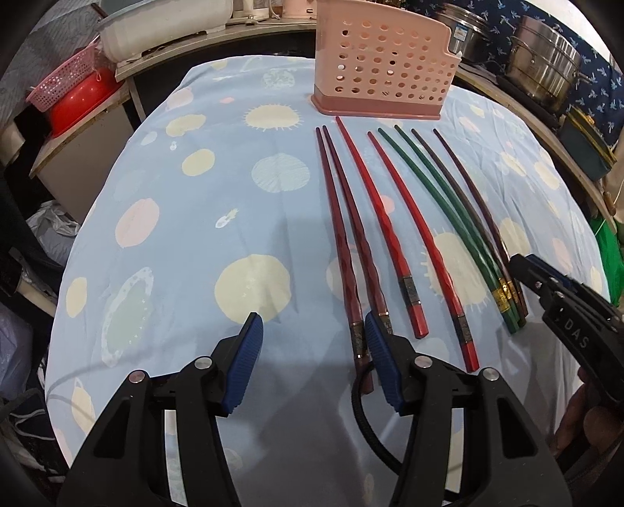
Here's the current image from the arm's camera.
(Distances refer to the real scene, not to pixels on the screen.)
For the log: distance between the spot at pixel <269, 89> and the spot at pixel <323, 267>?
Approximately 0.281 meters
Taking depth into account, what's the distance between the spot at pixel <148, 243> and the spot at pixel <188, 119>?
Approximately 0.184 meters
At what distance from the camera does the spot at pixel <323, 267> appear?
Approximately 0.150 meters
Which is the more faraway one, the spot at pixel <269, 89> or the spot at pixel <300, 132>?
The spot at pixel <269, 89>
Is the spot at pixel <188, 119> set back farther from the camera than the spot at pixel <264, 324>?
Yes
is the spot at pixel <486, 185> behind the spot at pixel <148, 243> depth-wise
Yes
